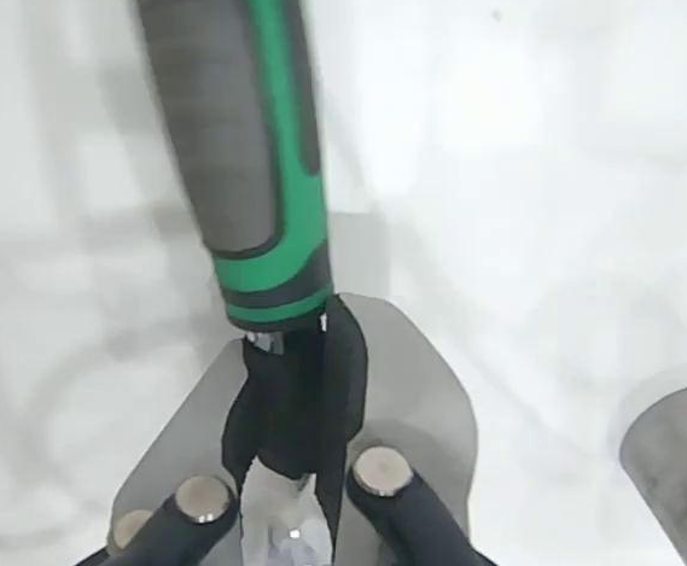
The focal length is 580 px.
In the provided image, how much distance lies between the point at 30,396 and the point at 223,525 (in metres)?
0.11

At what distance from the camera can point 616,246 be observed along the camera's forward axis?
0.14 meters

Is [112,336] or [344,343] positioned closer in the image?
[344,343]

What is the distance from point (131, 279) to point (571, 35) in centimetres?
11.0

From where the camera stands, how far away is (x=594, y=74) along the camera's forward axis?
121mm

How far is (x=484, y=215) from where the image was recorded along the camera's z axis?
134mm

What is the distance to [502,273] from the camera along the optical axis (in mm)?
141

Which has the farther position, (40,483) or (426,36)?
(40,483)

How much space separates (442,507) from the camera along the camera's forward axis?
0.08 m

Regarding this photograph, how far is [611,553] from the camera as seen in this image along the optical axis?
0.19 metres

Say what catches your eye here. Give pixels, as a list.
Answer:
- ratchet wrench [217, 76]

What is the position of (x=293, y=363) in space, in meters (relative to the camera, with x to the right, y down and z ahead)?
(-0.011, 0.017, 0.108)

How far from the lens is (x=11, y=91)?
118mm

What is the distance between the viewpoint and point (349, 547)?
8.0 centimetres

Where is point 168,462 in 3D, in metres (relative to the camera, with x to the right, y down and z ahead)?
(-0.029, 0.030, 0.091)

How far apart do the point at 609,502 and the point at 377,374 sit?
122 mm

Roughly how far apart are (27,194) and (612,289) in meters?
0.14
